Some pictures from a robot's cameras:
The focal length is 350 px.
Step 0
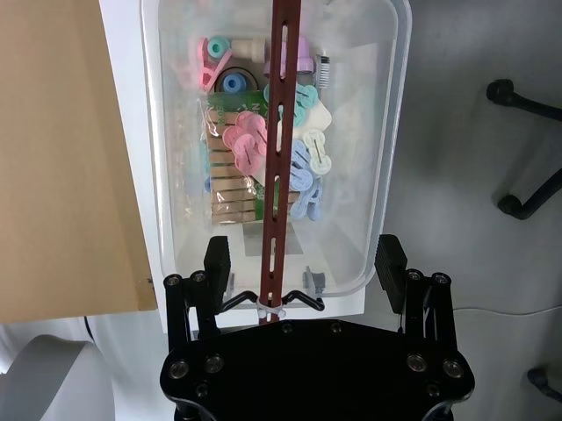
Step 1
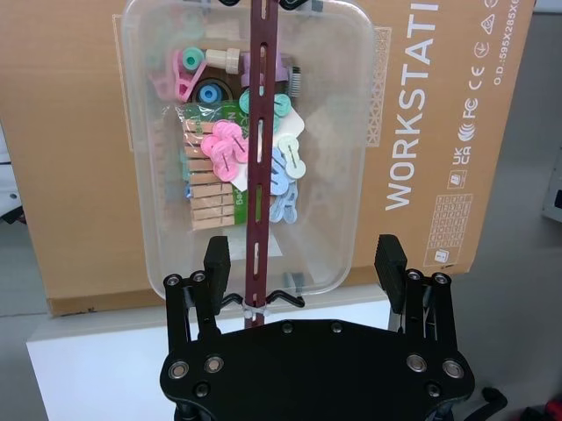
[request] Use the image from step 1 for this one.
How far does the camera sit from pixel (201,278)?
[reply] roughly 15.5 centimetres
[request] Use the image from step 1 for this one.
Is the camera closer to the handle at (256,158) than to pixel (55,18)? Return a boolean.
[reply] true
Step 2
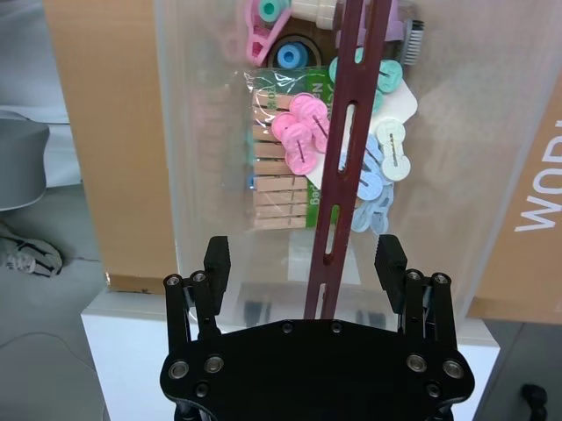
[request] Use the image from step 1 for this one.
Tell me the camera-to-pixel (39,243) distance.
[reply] roughly 43.0 centimetres
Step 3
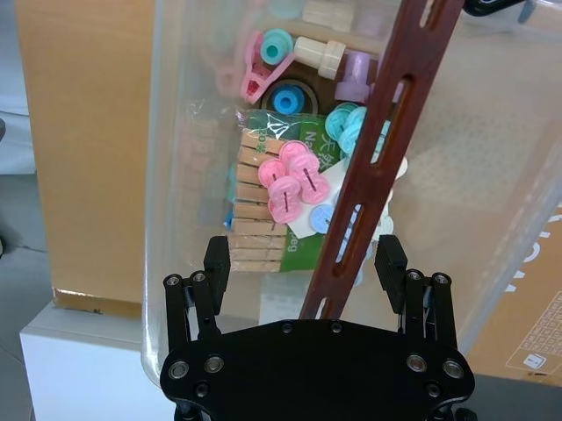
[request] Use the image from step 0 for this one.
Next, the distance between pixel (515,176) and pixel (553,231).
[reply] roughly 26.7 centimetres
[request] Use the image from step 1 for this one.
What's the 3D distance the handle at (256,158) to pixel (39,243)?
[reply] roughly 33.9 centimetres
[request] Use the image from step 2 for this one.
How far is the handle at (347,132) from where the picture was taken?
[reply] roughly 16.5 centimetres
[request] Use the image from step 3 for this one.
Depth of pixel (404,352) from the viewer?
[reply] roughly 11.3 centimetres
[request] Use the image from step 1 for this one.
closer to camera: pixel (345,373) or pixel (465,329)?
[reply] pixel (345,373)
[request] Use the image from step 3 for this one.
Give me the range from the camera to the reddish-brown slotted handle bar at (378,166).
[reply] roughly 13.6 centimetres
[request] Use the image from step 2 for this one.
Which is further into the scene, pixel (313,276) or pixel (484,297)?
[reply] pixel (484,297)
